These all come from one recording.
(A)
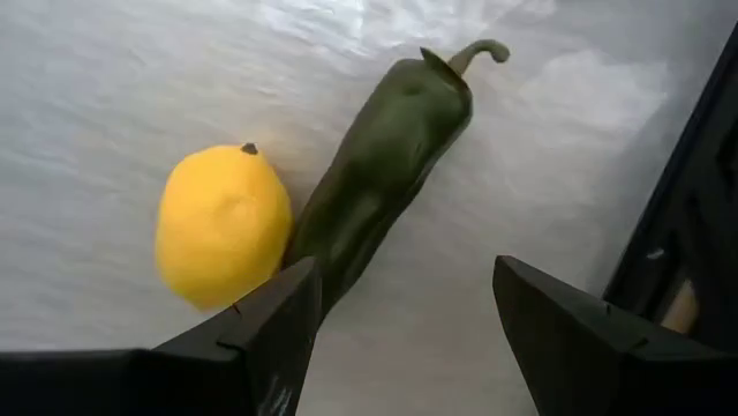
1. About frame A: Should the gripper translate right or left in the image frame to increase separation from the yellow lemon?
Right
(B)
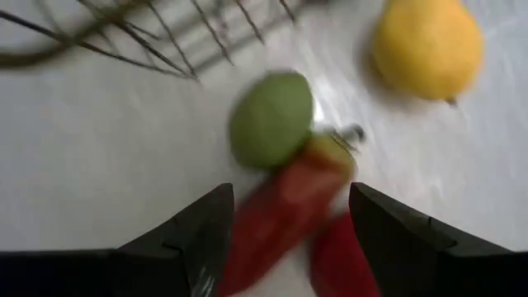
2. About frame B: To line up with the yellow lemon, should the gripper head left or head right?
Right
